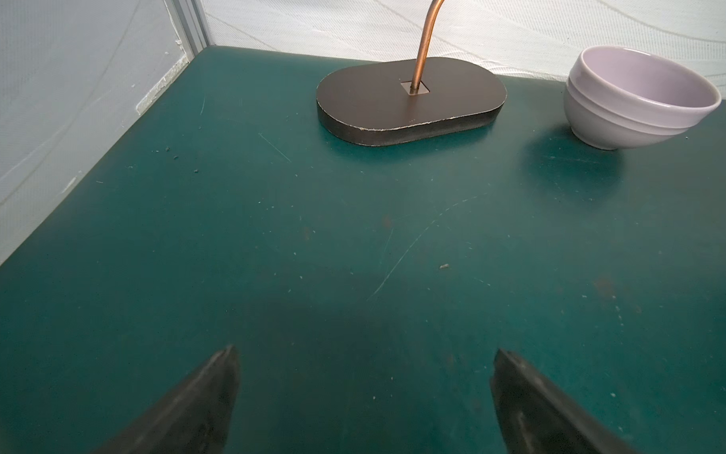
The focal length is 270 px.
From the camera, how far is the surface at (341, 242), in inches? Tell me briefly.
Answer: The surface at (341, 242) sits 7.6 inches from the camera.
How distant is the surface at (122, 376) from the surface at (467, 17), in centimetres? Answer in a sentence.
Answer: A straight line from the surface at (467, 17) to the surface at (122, 376) would be 42.8 centimetres long.
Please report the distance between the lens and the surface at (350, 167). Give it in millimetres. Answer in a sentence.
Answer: Relative to the camera, the surface at (350, 167) sits at a depth of 236 millimetres.
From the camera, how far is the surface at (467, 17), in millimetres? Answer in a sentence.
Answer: From where the picture was taken, the surface at (467, 17) is about 309 millimetres away.
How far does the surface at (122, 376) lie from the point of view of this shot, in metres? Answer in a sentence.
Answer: From the lens, the surface at (122, 376) is about 0.141 metres away.
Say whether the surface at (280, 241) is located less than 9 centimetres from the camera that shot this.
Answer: no
